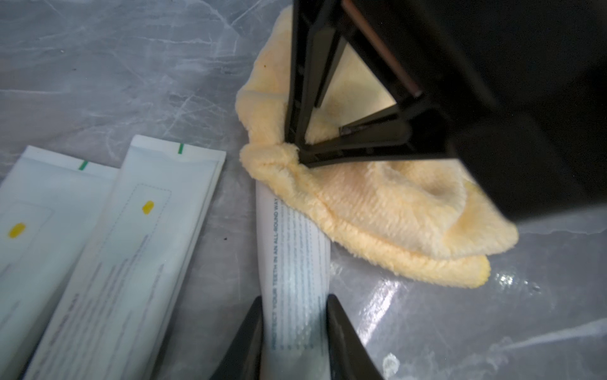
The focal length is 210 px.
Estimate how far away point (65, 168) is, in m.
0.106
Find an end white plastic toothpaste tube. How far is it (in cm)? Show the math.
Pixel: (294, 246)
Endpoints: (260, 281), (328, 280)
Apparent size = √((328 − 260)² + (281 − 280)²) = 68 px
Physical size ≈ 2.9 cm
Depth = focal length × physical size ÷ apparent size = 210 × 2.9 ÷ 68 = 9.0 cm
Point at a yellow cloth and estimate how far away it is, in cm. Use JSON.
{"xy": [409, 214], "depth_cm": 9.8}
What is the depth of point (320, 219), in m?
0.101
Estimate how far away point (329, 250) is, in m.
0.102
